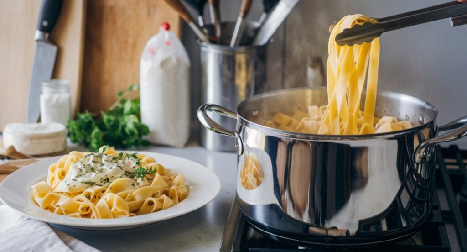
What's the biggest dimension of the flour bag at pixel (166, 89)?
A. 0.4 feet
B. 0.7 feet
B. 0.7 feet
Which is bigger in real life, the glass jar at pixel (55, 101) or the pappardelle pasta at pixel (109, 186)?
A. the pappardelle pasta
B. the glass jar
A. the pappardelle pasta
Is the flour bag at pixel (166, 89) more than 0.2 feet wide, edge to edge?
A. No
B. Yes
B. Yes
